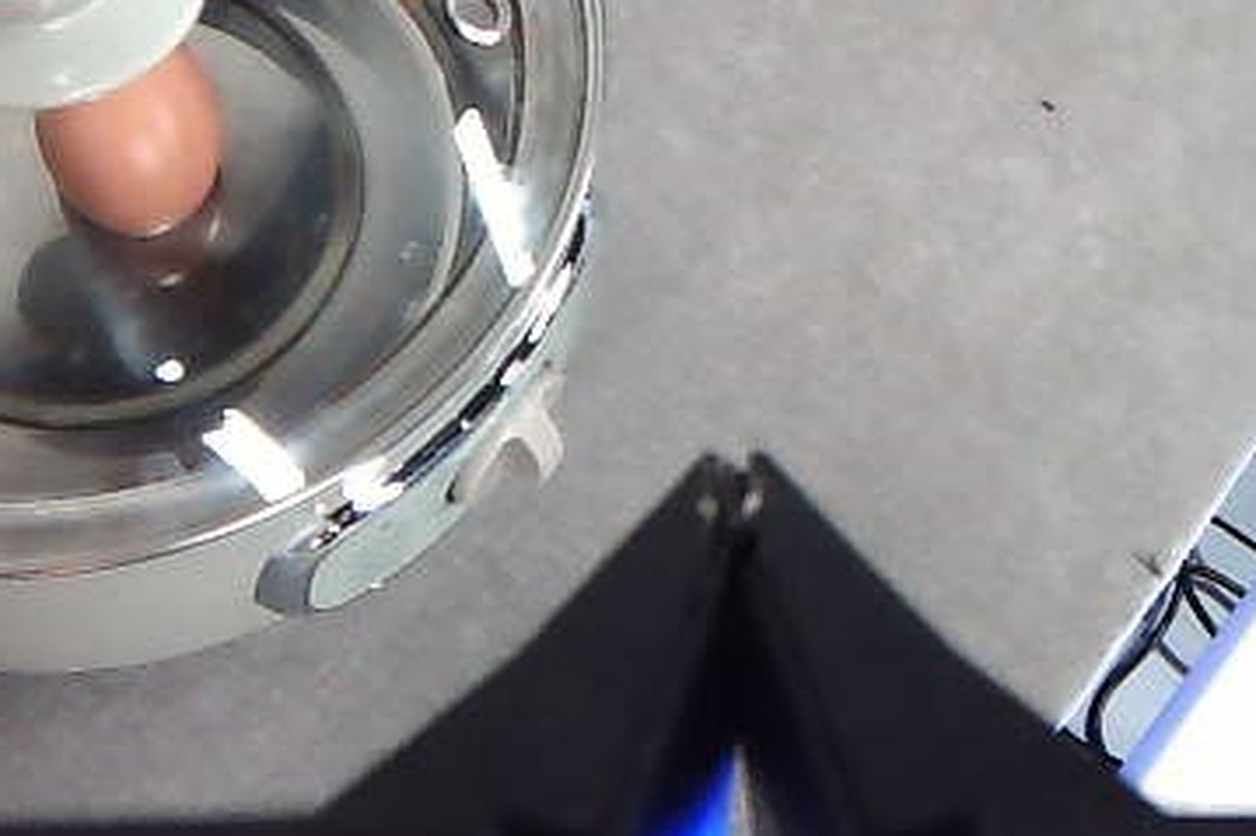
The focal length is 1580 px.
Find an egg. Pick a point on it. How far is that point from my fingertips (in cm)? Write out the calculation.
Where the fingertips would meet: at (731, 508), depth: about 13.3 cm
Egg: at (134, 152), depth: about 38.1 cm
Ahead = object depth - fingertip depth = 38.1 - 13.3 = 24.8 cm
Right of the fingertips: about -14.3 cm
Down from the fingertips: about -3.5 cm
Distance = sqrt(ahead^2 + right^2 + down^2) = sqrt(24.8^2 + (-14.3)^2 + (-3.5)^2) = 28.8 cm
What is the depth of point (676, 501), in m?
0.120
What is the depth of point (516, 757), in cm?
8.4
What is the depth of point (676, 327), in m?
0.497
